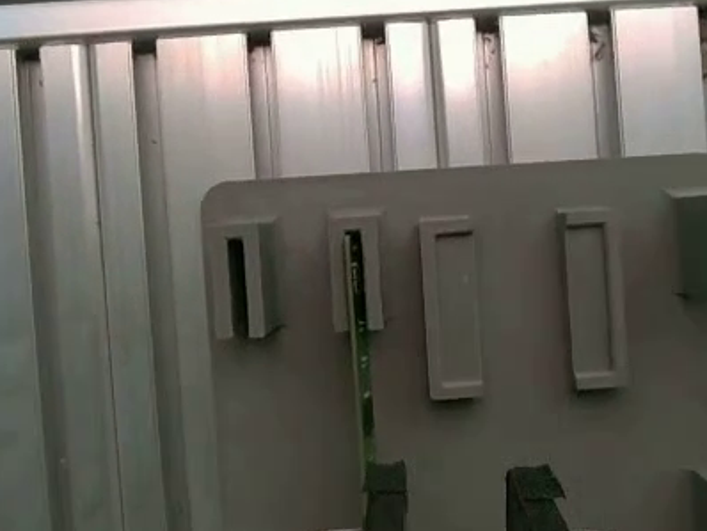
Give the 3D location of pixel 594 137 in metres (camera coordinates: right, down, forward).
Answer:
(0.084, -0.044, 0.237)

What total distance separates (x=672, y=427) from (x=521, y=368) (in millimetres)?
56

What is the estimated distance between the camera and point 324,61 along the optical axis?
24.2cm

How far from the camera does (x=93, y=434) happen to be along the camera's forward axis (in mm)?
254

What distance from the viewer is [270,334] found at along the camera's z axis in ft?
0.790

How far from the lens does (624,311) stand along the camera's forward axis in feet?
0.734

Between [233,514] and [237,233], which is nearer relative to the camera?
[237,233]

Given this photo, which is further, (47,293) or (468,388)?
(47,293)

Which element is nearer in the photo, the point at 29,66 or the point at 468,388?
the point at 468,388

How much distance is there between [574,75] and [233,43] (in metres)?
0.119

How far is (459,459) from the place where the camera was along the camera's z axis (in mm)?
239

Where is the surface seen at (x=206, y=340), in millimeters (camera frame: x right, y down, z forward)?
(-50, 25, 249)

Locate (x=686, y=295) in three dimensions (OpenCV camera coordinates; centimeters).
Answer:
(11.3, 1.0, 23.2)

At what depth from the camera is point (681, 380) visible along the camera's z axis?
233mm

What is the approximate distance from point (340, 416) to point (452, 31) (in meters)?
0.138

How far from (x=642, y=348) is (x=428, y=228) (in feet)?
0.278

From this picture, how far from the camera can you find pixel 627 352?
23.4cm

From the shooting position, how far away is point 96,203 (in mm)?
251

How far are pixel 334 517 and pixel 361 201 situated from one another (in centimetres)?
10.7

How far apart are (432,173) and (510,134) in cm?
3.2

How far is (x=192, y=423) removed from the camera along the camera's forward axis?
25.1 cm
